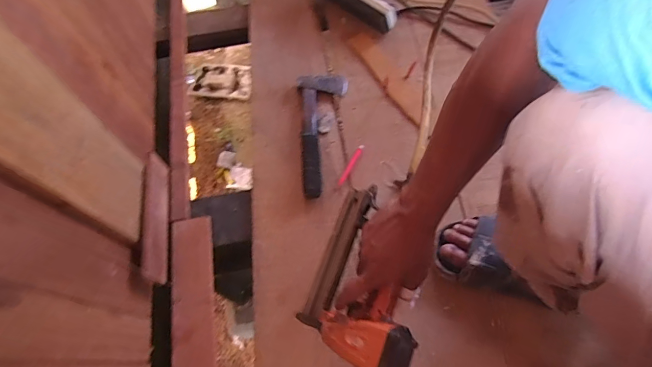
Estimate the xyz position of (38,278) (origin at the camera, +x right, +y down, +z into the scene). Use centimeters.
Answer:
(-29.6, 9.7, 38.5)

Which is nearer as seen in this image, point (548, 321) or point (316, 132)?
point (548, 321)

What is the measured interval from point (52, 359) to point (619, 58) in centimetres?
55.0

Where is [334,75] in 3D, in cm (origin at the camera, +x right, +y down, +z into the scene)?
(1.8, -22.9, 80.0)

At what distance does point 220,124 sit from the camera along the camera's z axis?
1815mm

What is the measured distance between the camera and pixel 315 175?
2.241 feet

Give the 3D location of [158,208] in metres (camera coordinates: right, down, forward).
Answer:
(-0.289, 0.043, 0.647)

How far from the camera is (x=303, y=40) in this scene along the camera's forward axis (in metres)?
0.881

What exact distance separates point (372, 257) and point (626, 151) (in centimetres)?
27.7

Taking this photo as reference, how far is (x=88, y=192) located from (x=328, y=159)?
15.62 inches

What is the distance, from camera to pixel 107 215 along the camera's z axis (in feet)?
1.698

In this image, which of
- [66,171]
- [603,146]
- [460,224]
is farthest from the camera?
[460,224]

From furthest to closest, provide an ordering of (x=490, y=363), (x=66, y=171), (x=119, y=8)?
(x=119, y=8) > (x=490, y=363) > (x=66, y=171)

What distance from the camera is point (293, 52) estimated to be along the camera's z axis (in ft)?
2.828

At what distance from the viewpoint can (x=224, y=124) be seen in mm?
1813

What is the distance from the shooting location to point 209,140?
70.20 inches

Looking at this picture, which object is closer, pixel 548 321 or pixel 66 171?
pixel 66 171

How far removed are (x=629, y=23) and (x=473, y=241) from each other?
1.389 feet

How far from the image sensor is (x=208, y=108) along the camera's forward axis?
184.4cm

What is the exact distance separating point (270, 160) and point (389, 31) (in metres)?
0.402

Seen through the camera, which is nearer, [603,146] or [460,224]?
[603,146]

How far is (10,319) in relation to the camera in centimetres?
34.6

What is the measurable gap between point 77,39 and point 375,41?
561 mm
